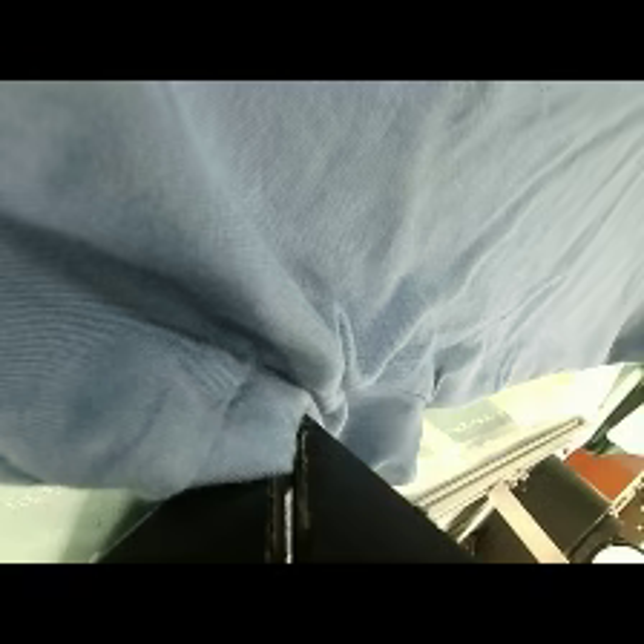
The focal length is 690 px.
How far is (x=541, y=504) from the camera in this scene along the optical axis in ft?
2.09

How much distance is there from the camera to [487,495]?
0.63 meters

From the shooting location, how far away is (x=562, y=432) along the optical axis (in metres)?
0.67

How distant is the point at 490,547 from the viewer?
2.240 ft

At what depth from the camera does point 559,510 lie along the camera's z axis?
0.64 meters

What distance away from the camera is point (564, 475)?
0.66 m

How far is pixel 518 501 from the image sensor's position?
62.4 cm
